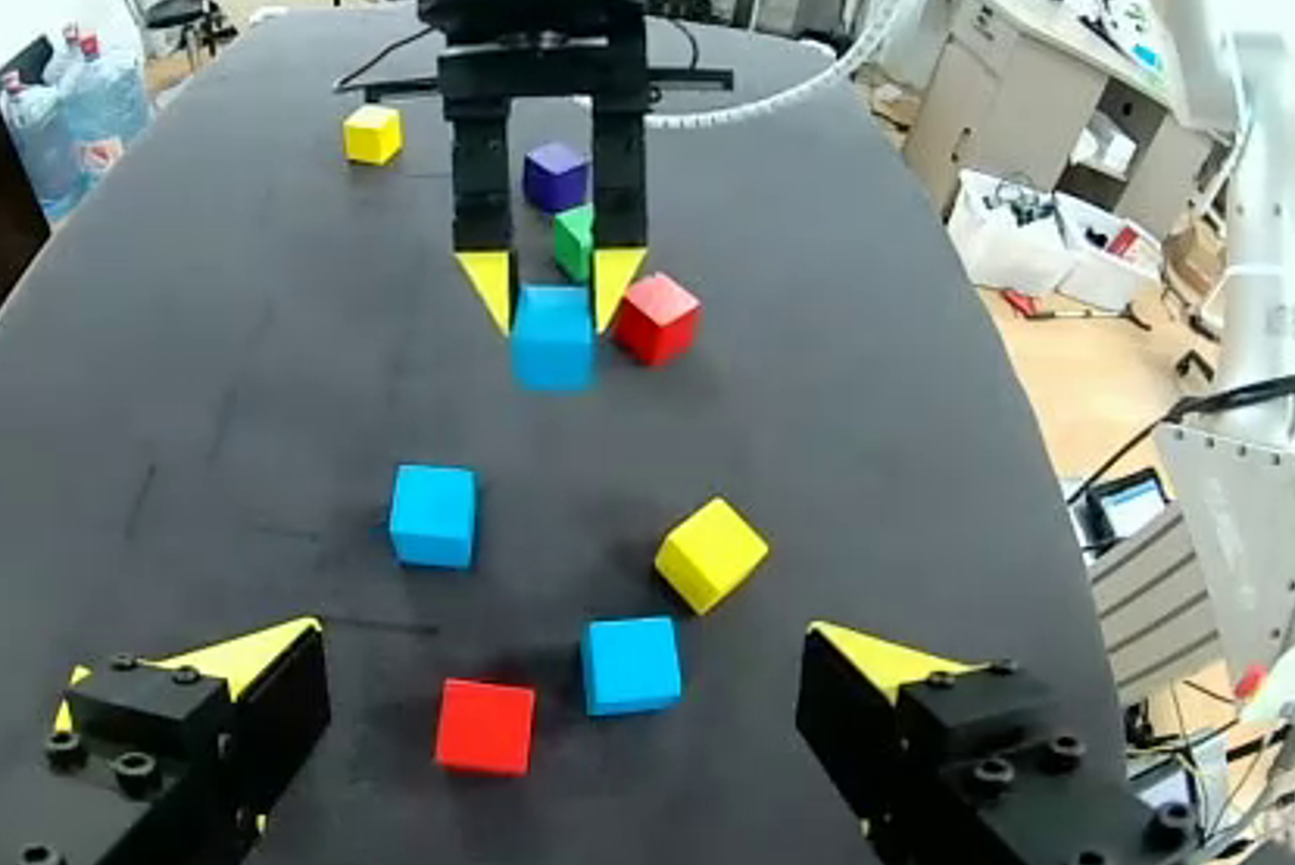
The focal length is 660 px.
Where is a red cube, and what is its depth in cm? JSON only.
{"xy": [659, 313], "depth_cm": 32.1}
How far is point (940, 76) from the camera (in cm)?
175.3
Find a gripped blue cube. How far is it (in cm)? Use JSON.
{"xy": [553, 316], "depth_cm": 25.8}
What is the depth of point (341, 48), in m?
0.579
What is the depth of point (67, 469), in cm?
26.9
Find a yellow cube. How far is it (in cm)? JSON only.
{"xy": [706, 557], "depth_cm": 24.3}
